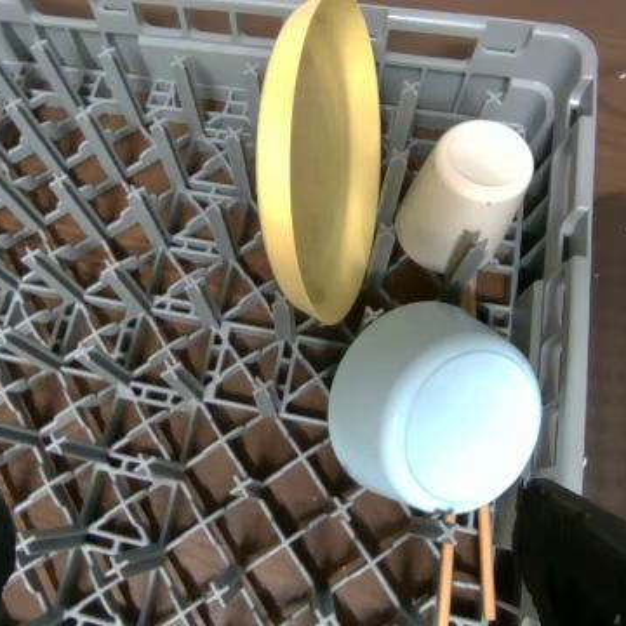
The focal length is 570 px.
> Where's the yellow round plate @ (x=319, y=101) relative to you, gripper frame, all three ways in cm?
right by 3.8 cm, up by 3.7 cm, forward by 29.8 cm
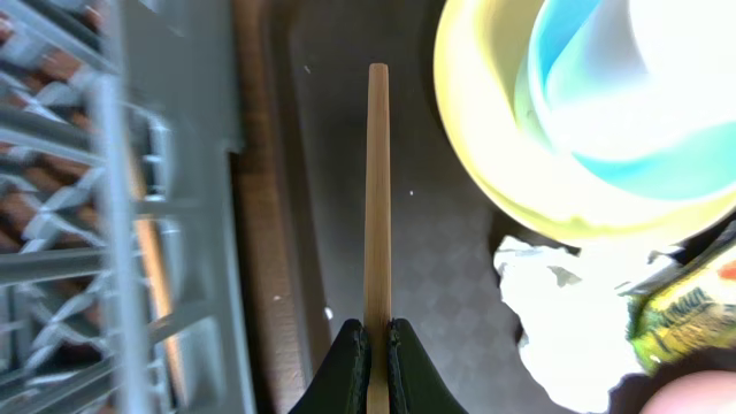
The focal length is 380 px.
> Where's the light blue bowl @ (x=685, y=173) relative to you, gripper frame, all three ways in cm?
right by 14.5 cm, up by 1.2 cm, forward by 8.8 cm
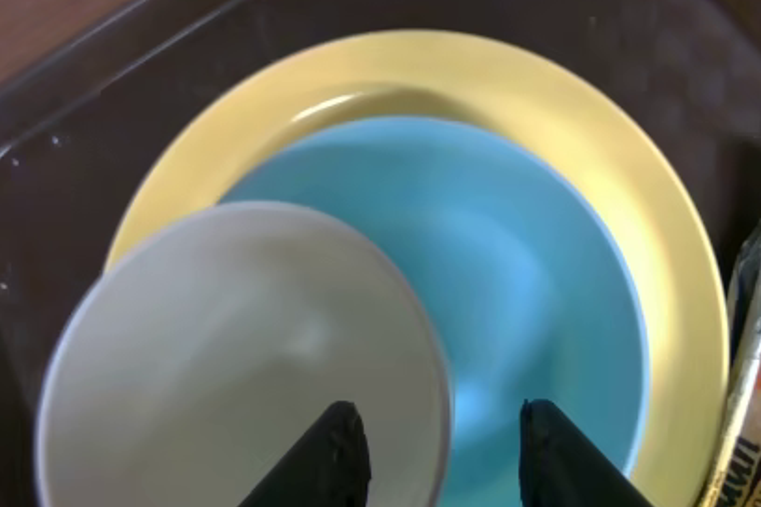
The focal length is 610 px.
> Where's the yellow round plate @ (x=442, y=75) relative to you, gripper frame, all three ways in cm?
right by 0.4 cm, up by 2.7 cm, forward by 12.6 cm
